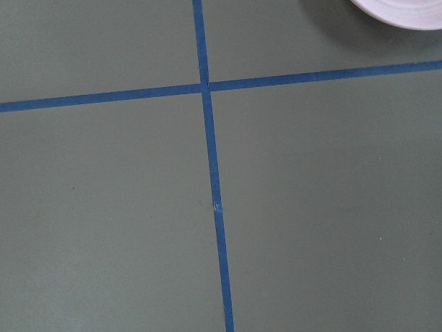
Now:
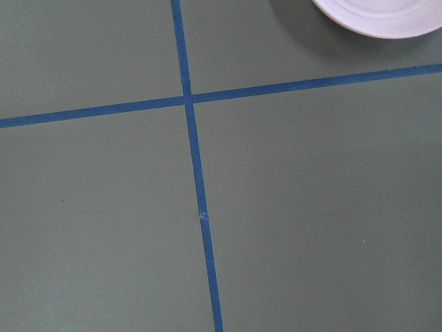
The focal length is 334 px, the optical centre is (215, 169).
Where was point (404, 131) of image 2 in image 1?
[427, 127]
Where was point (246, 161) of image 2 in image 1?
[263, 153]
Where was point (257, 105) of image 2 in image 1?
[276, 96]
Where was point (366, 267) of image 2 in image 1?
[381, 265]
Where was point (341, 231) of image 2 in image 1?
[358, 228]
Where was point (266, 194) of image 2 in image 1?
[282, 187]
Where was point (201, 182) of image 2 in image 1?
[216, 173]
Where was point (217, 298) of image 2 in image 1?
[229, 292]
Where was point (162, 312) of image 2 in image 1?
[172, 304]
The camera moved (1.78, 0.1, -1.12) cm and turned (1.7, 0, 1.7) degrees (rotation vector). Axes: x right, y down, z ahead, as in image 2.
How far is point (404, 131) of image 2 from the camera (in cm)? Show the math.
Match in image 1: (427, 127)
Lens distortion: small
Corrected for the turn = (427, 127) rotated by (-1.7, 0, -1.7) degrees = (425, 131)
Parallax in x = 425 − 404 = 21 px
Pixels from centre = 425 − 215 = 210 px
Depth = (focal length × move right − pixels from centre × move ahead) / parallax = (334 × 1.78 − 210 × (-1.12)) / 21 = (594.52 − (-235.2)) / 21 = 829.72 / 21 = 39.5 cm
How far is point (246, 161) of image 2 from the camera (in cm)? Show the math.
Match in image 1: (263, 153)
Lens distortion: small
Corrected for the turn = (263, 153) rotated by (-1.7, 0, -1.7) degrees = (263, 162)
Parallax in x = 263 − 246 = 17 px
Pixels from centre = 263 − 215 = 48 px
Depth = (focal length × move right − pixels from centre × move ahead) / parallax = (334 × 1.78 − 48 × (-1.12)) / 17 = (594.52 − (-53.76)) / 17 = 648.28 / 17 = 38.1 cm
